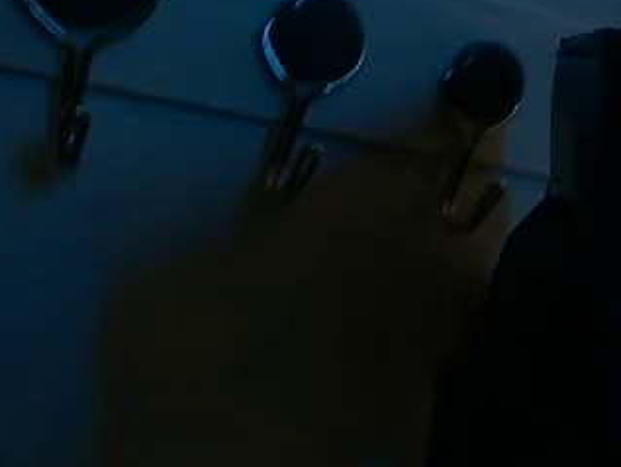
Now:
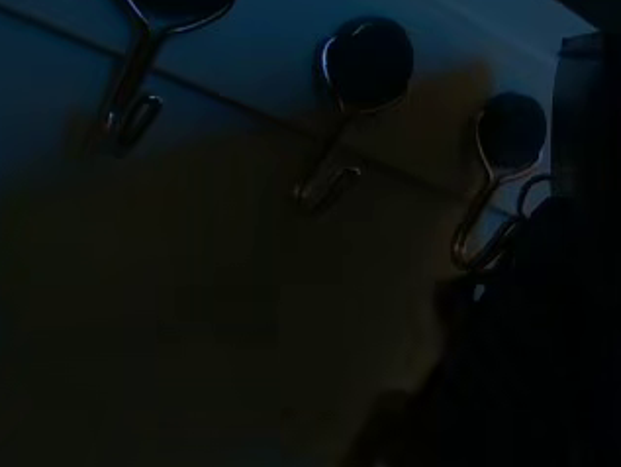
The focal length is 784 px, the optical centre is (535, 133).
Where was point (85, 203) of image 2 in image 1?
[53, 229]
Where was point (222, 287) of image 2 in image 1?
[215, 289]
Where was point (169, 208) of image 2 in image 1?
[141, 220]
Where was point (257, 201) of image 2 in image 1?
[231, 198]
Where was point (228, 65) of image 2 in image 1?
[168, 67]
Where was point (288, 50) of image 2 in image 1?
[228, 40]
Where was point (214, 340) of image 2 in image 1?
[219, 343]
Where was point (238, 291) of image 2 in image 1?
[232, 290]
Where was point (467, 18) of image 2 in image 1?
out of view
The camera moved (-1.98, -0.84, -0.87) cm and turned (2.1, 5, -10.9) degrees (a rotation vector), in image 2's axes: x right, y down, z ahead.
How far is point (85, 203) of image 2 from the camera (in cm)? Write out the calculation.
In image 1: (53, 229)
Lens distortion: too large to triangulate
Depth: about 14.1 cm
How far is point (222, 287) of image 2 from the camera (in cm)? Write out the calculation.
In image 1: (215, 289)
Lens distortion: small
Without the rotation = (215, 289) rotated by (-2.1, -5, 10.9) degrees = (102, 253)
Shift in x = 102 - 222 = -120 px
Pixels from centre = 102 - 535 = -433 px
Depth = (focal length * move right - pixels from centre * move ahead) / shift = (784 * (-1.98) - (-433) * (-0.87)) / (-120) = (-1552.32 - 376.71) / (-120) = -1929.03 / (-120) = 16.1 cm
